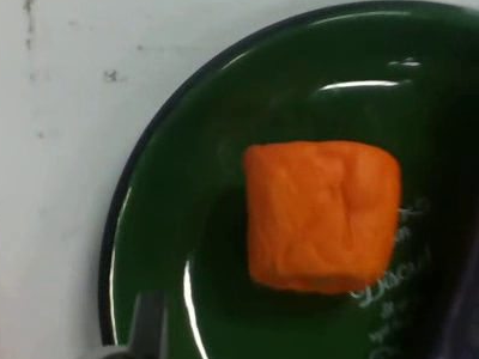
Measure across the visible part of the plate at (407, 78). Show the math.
True span ≈ 12.6 cm
Edges: (146, 128), (466, 247)
Apparent span = √((466 − 146)² + (247 − 128)²) = 341 px
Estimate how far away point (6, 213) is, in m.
0.308
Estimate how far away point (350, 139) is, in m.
0.298
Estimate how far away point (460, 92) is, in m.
0.293
